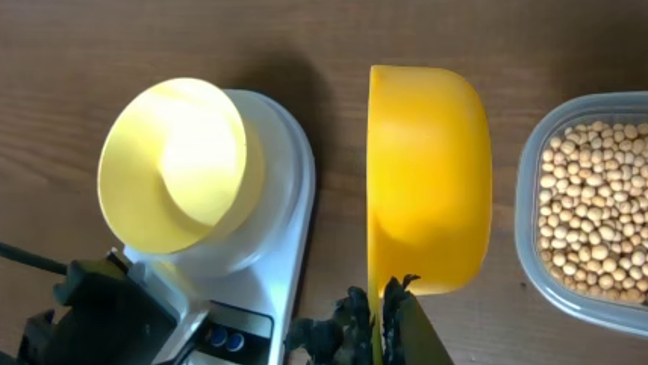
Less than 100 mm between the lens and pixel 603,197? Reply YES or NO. NO
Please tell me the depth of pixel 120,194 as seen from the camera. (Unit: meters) 0.358 m
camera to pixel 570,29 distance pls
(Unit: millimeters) 326 mm
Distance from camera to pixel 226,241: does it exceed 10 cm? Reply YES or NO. YES
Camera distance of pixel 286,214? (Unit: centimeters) 34.8 cm
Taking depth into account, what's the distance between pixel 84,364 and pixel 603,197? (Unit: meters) 0.283 m
